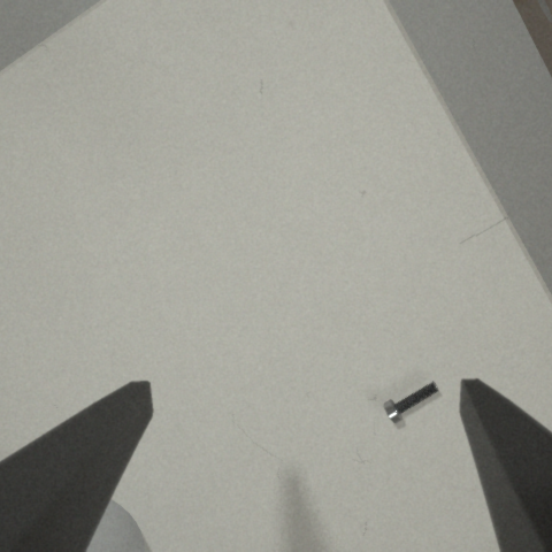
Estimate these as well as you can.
Which of the bolt and pixel <447, 531> is closer to the fingertips?
1) the bolt
2) pixel <447, 531>
1

sideways and vertical correction to aim the gripper at pixel <459, 248>?
1) 5cm right, 1cm up
2) 5cm left, 1cm up
1

right shift needed to reach pixel <124, 255>?
1) Yes
2) No
2

How far does the TCP still need to travel forward to reach the level of pixel <459, 248>?
1) 21cm
2) 9cm
3) 14cm
4) 31cm
2

Distance from the jaw tips to pixel <124, 255> along the approach axis?
1) 4cm
2) 19cm
3) 2cm
4) 9cm
4

